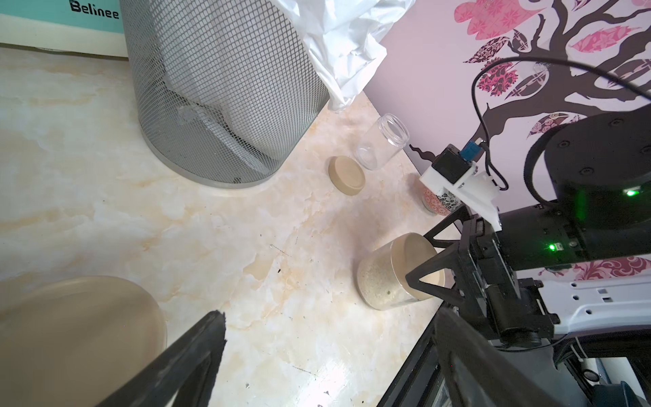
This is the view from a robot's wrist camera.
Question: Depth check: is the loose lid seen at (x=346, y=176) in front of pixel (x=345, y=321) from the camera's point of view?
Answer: no

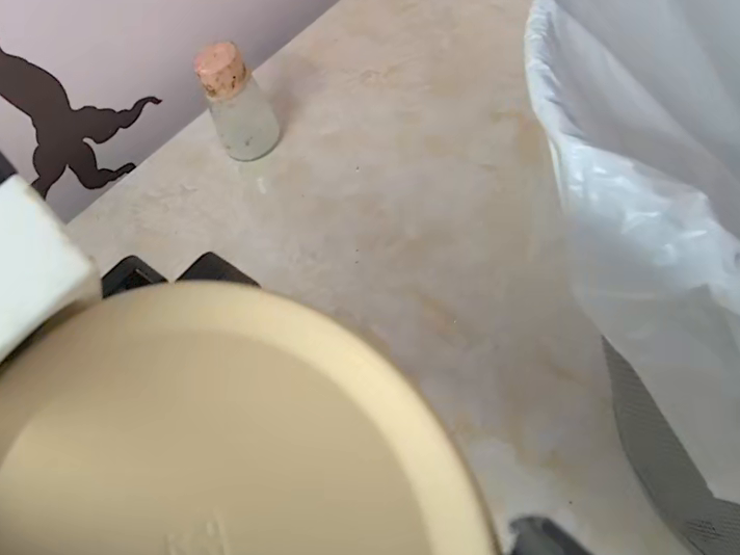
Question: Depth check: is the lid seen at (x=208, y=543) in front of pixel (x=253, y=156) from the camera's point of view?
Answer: yes

